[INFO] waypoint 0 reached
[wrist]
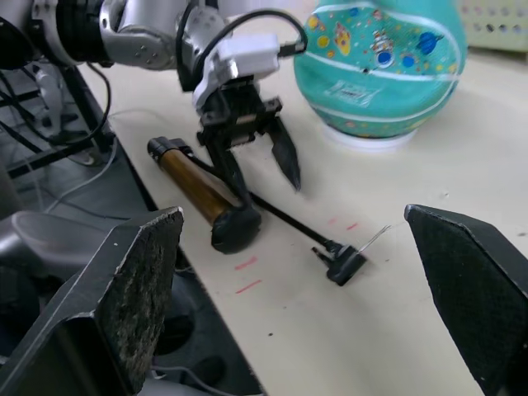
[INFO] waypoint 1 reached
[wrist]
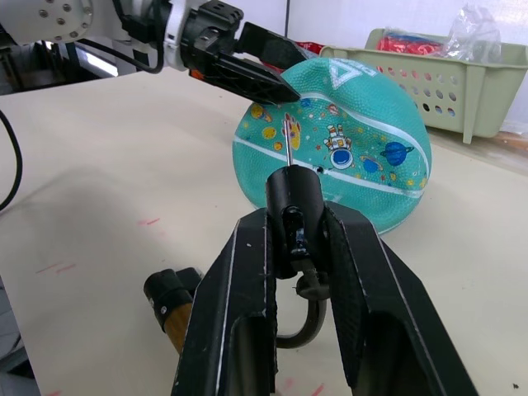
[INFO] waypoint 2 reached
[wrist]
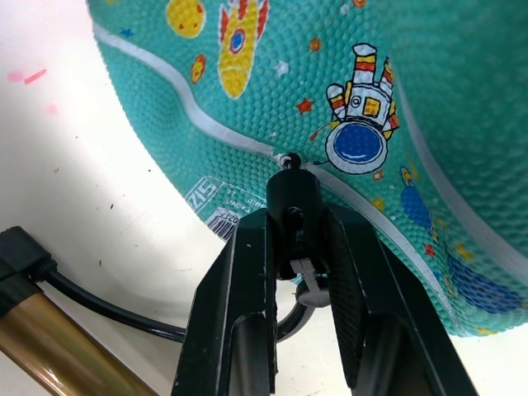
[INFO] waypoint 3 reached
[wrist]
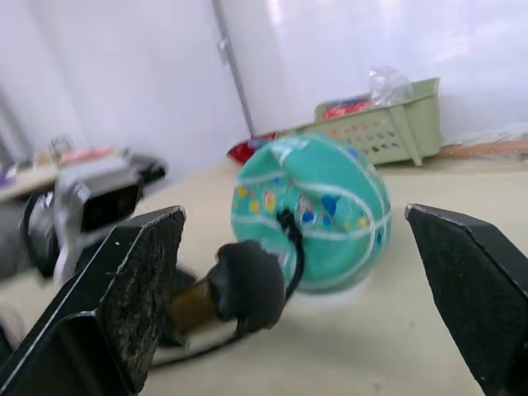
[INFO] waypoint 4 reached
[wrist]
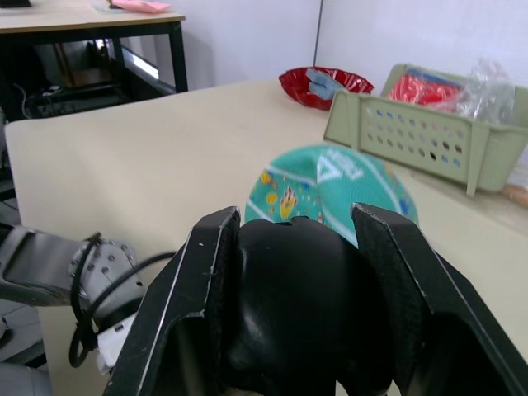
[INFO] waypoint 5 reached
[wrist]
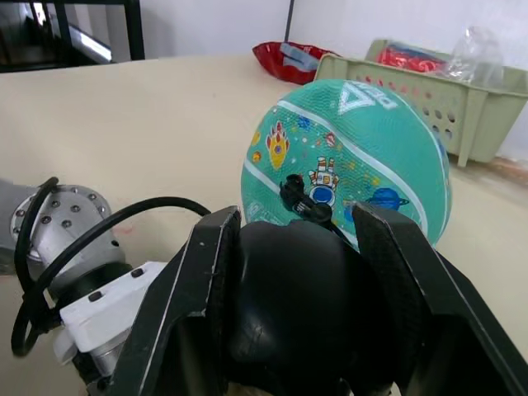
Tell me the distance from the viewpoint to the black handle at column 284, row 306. approximately 6.5 centimeters
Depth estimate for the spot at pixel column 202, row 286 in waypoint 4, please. approximately 6.0 centimeters
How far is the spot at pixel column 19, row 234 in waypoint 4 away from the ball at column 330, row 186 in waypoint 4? approximately 27.3 centimeters
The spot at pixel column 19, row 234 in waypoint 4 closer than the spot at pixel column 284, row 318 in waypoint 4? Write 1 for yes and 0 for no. 0
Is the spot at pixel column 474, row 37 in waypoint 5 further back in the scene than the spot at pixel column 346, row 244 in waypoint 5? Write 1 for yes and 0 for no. 1
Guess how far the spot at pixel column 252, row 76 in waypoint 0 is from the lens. approximately 25.2 centimeters
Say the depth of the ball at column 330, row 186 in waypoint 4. approximately 27.4 centimeters
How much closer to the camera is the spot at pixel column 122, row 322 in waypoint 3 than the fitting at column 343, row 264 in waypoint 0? 17.3 centimeters
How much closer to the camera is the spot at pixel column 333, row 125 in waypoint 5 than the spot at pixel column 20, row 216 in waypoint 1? 9.5 centimeters
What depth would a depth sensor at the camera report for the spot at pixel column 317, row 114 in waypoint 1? approximately 27.6 centimeters
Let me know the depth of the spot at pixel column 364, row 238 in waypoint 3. approximately 28.1 centimeters
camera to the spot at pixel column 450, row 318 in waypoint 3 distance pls approximately 8.1 centimeters
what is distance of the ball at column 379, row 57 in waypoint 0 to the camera approximately 33.0 centimeters
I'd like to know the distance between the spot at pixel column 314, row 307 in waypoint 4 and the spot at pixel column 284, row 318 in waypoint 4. approximately 0.7 centimeters
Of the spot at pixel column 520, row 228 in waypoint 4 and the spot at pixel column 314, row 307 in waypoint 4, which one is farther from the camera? the spot at pixel column 520, row 228 in waypoint 4
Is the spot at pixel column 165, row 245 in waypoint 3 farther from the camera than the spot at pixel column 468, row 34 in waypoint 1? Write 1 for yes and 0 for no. 0
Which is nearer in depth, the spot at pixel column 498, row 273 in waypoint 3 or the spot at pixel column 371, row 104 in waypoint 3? the spot at pixel column 498, row 273 in waypoint 3
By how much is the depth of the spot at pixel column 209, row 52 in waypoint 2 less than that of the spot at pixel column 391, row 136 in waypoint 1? 13.5 centimeters
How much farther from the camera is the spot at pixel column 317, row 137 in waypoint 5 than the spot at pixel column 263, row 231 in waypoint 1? 16.4 centimeters
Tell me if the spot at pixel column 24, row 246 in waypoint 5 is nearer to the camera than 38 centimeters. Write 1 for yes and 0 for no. 1
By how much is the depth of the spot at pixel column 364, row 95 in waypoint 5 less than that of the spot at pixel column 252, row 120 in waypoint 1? 4.9 centimeters
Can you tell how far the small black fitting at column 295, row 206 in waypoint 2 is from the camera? approximately 8.9 centimeters
